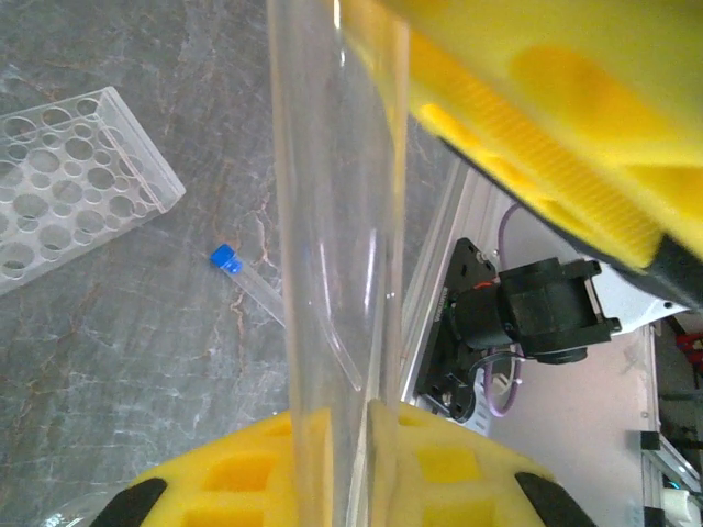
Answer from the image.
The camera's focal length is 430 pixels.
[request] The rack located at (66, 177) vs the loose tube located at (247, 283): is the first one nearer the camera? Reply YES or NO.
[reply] YES
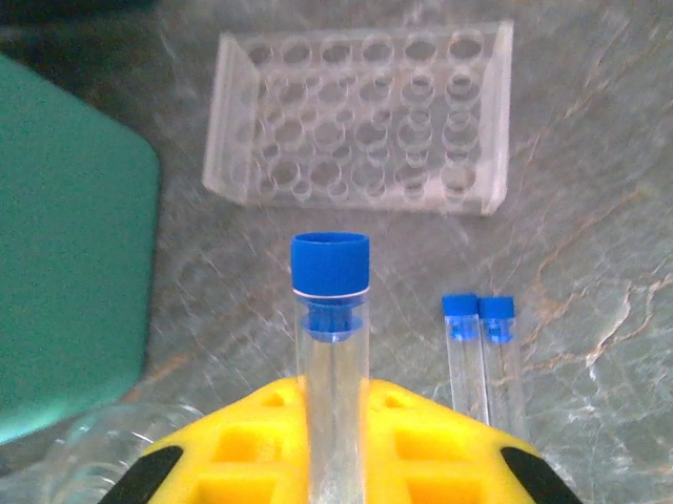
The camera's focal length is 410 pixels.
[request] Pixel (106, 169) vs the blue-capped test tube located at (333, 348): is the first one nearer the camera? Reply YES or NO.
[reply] NO
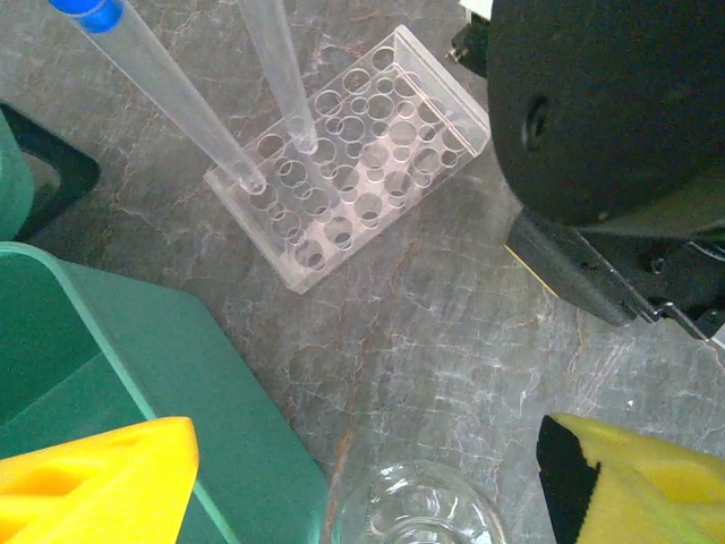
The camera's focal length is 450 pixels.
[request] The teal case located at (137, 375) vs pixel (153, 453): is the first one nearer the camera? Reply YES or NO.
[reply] NO
